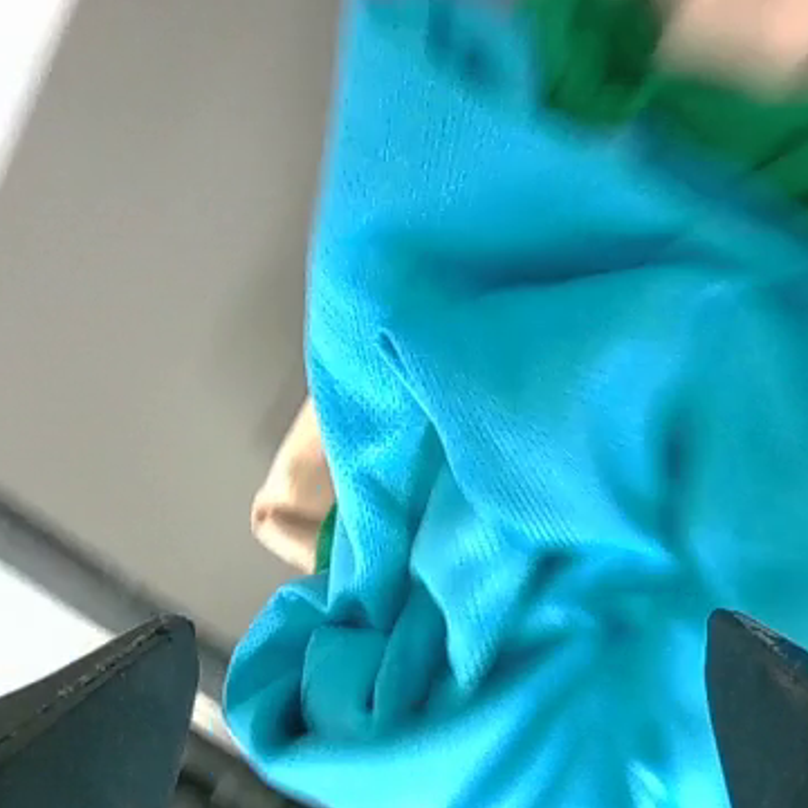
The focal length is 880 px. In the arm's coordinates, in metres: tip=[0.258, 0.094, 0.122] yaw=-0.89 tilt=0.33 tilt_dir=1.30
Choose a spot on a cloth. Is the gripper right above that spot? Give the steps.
Cloth: at (620, 407)
Spot straight below the gripper: (459, 590)
Error right in the picture ≈ 0.025 m
Error up in the picture ≈ 0.034 m
Picture right, in the arm's axes = (cos(yaw), sin(yaw)) = (cos(-0.89), sin(-0.89)) = (0.629, -0.777)
Picture up, in the arm's axes = (-sin(yaw), cos(yaw)) = (0.777, 0.629)
Move = error right × picture right + error up × picture up = 0.025 × (0.629, -0.777) + 0.034 × (0.777, 0.629) = (0.042, 0.002) m
Goal = tip + move = (0.258, 0.094) + (0.042, 0.002) = (0.300, 0.096) m
Length of the move = √(0.042² + 0.002²) = 0.042 m
Lined up (within 0.02 m)? 0.042 ≥ 0.02, so no
